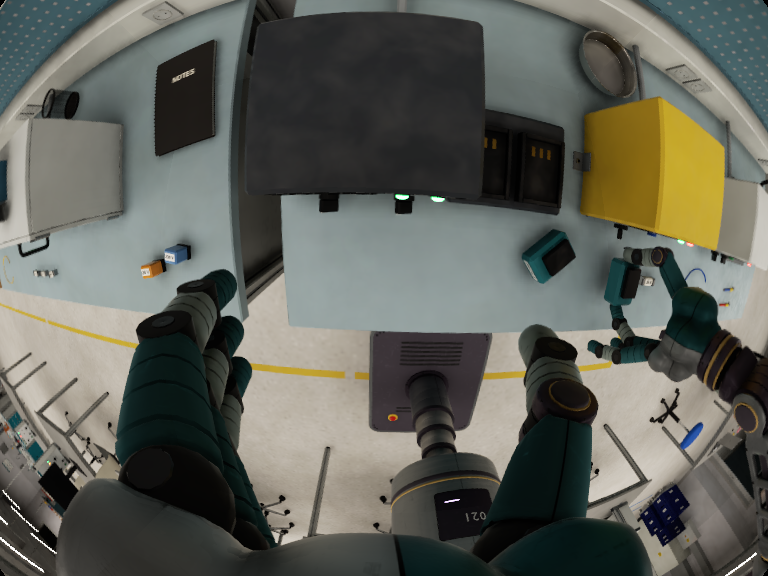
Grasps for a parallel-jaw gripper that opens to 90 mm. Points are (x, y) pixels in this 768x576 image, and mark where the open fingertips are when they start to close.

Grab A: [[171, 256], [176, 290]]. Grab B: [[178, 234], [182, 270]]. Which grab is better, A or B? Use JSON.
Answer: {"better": "B", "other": "finger_hits_object"}

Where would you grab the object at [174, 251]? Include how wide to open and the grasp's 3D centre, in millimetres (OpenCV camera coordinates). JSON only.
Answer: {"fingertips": [[179, 267], [181, 237]], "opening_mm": 63, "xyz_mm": [-393, -68, 454]}

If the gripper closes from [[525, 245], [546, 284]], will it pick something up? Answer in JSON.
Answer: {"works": true}

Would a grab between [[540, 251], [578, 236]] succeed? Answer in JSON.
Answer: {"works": false, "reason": "finger_hits_object"}

